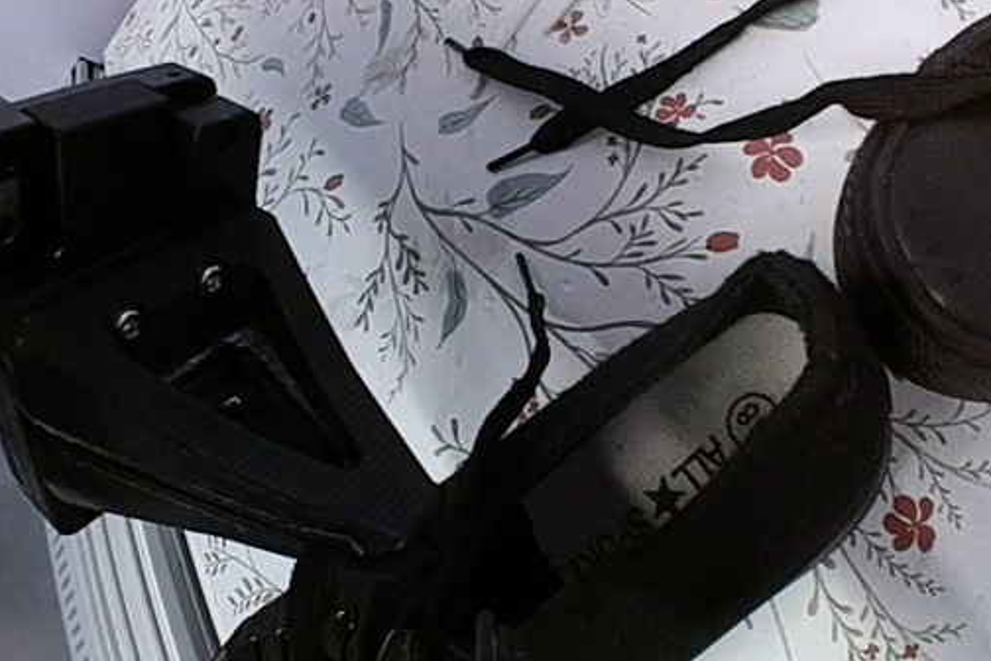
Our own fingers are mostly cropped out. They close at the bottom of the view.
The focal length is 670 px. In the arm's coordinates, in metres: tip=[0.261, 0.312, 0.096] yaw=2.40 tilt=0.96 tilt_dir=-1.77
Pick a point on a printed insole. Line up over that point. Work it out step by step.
Printed insole: pixel (638, 473)
Spot straight below the gripper: (557, 624)
Error right in the picture ≈ 0.005 m
Error up in the picture ≈ 0.032 m
Picture right, in the arm's axes = (cos(yaw), sin(yaw)) = (cos(2.40), sin(2.40)) = (-0.737, 0.675)
Picture up, in the arm's axes = (-sin(yaw), cos(yaw)) = (-0.675, -0.737)
Move = error right × picture right + error up × picture up = 0.005 × (-0.737, 0.675) + 0.032 × (-0.675, -0.737) = (-0.025, -0.020) m
Target = tip + move = (0.261, 0.312) + (-0.025, -0.020) = (0.236, 0.292) m
Length of the move = √((-0.025)² + (-0.020)²) = 0.032 m
Lined up before moving (within 0.02 m)? 0.032 ≥ 0.02, so no
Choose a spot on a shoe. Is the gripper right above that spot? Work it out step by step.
Shoe: pixel (649, 561)
Spot straight below the gripper: (557, 624)
Error right in the picture ≈ 0.019 m
Error up in the picture ≈ 0.012 m
Picture right, in the arm's axes = (cos(yaw), sin(yaw)) = (cos(2.40), sin(2.40)) = (-0.737, 0.675)
Picture up, in the arm's axes = (-sin(yaw), cos(yaw)) = (-0.675, -0.737)
Move = error right × picture right + error up × picture up = 0.019 × (-0.737, 0.675) + 0.012 × (-0.675, -0.737) = (-0.022, 0.004) m
Target = tip + move = (0.261, 0.312) + (-0.022, 0.004) = (0.239, 0.316) m
Length of the move = √((-0.022)² + 0.004²) = 0.022 m
Lined up (within 0.02 m)? 0.022 ≥ 0.02, so no
